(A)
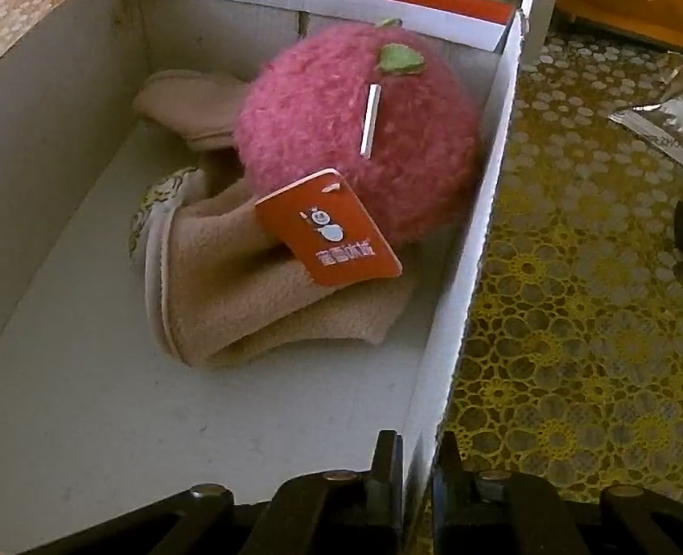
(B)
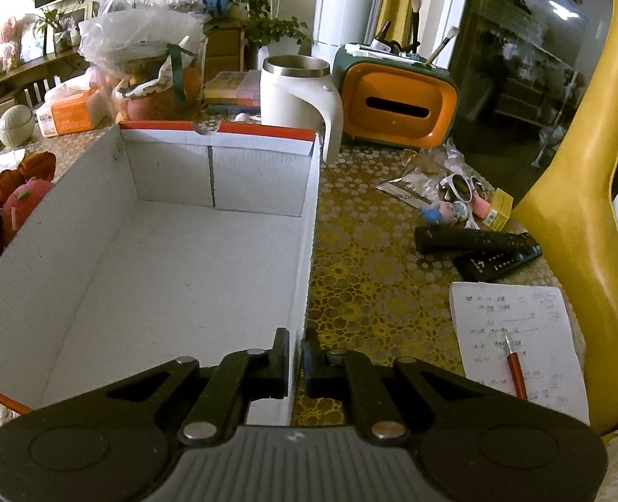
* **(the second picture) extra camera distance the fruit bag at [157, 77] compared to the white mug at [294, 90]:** 0.068 m
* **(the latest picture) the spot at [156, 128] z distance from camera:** 0.282 m
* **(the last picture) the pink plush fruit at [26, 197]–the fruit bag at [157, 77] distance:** 0.308 m
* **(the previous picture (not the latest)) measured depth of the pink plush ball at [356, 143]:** 0.198 m
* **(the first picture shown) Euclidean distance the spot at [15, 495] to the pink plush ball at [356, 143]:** 0.202 m
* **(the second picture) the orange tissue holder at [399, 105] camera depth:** 0.439 m
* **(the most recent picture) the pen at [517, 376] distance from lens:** 0.244 m
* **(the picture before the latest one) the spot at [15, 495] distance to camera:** 0.220 m
